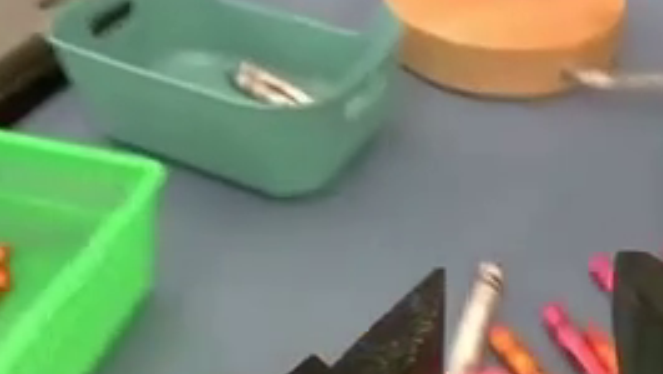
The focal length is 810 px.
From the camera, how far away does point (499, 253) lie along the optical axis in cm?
34.0

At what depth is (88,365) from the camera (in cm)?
30.2

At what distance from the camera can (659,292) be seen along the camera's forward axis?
8.5 centimetres

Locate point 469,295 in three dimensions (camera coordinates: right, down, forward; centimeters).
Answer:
(5.7, 4.4, 32.4)

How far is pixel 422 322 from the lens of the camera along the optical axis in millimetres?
82

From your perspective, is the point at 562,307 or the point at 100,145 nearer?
the point at 562,307

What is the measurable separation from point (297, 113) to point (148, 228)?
73 millimetres

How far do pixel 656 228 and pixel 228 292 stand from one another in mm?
186

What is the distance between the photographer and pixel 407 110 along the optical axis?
0.421 m

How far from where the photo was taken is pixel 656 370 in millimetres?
82

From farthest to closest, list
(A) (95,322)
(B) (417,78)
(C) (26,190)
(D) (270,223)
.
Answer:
(B) (417,78) → (D) (270,223) → (C) (26,190) → (A) (95,322)

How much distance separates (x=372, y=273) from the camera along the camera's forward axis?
1.105ft

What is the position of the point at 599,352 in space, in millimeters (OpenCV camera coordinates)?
(99, 61, 291)

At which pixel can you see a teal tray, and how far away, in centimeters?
(230, 68), 45.3 centimeters

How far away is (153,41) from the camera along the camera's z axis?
1.473 feet

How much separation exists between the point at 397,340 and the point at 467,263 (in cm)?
26.5

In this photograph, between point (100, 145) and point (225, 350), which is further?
point (100, 145)

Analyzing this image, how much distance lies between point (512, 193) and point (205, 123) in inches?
5.54
